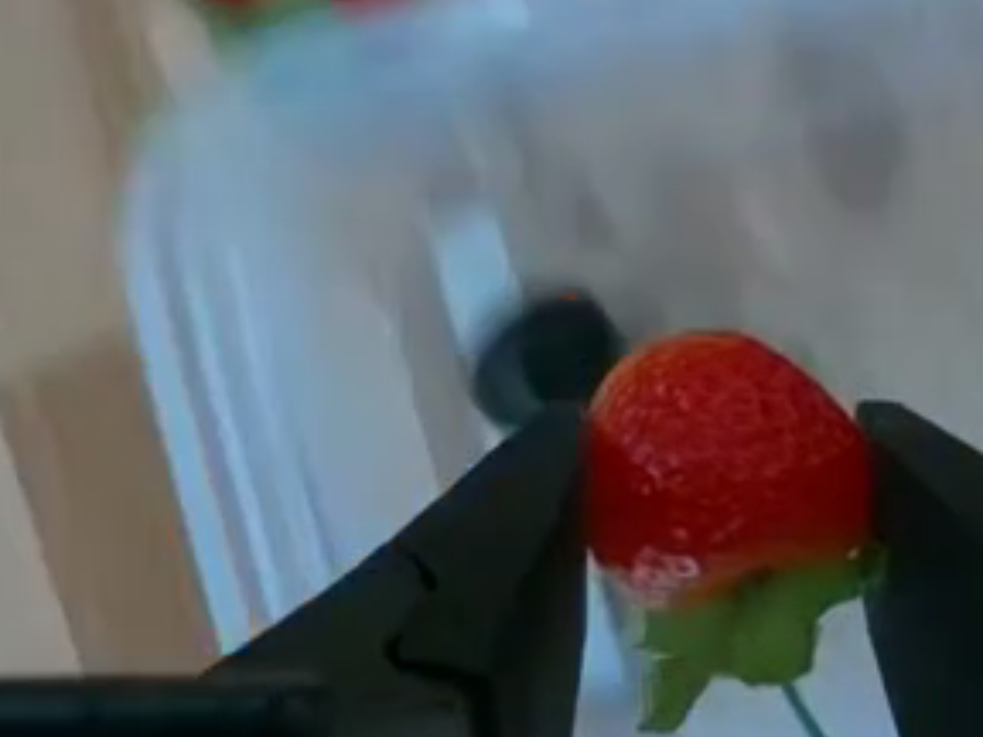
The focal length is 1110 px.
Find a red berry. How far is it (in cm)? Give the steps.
Location: (725, 448)
Edges: (684, 334), (751, 571)
Size in pixels = sqrt((751 - 684)^2 + (571 - 334)^2) = 246 px
True size ≈ 2.2 cm
Depth = focal length * true size / size in pixels = 1110 * 2.2 / 246 = 9.9 cm
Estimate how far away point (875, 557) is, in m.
0.095
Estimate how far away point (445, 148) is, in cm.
18.6
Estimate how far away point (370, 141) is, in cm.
18.5
